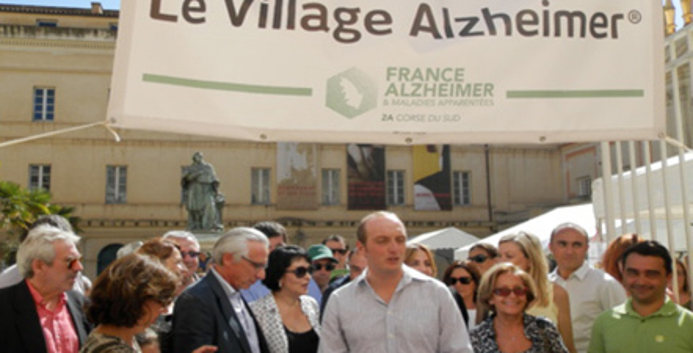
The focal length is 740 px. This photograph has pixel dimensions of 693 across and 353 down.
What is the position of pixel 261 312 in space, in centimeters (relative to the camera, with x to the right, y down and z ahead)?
(-47, 75, 402)

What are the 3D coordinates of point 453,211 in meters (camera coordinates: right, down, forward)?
(4.51, 1.46, 31.37)

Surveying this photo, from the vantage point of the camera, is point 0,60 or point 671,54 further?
point 0,60

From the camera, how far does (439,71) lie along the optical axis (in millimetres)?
3176

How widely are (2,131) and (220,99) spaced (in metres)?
28.3

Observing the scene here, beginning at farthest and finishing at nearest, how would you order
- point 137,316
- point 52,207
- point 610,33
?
point 52,207, point 610,33, point 137,316

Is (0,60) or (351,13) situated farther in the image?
(0,60)

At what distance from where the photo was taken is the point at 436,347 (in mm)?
3373

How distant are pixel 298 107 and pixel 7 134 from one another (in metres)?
28.3

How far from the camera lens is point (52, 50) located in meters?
28.9

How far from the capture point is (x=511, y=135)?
321 cm

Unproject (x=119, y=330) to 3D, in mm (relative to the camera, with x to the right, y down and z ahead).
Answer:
(-853, 578, 2740)

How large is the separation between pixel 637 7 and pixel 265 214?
26699mm

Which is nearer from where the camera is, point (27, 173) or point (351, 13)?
point (351, 13)

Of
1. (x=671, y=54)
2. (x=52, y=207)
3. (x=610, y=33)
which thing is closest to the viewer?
(x=610, y=33)

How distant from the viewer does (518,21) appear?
3.27 meters

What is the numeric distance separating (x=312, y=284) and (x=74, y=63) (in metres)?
25.7

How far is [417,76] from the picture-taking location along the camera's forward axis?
10.3ft

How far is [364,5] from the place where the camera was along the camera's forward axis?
3.13 meters

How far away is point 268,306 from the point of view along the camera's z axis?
13.4 ft

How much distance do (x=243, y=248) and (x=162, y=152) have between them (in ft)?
86.3

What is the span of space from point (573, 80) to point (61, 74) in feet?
93.8

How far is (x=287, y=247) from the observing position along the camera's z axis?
4602 millimetres
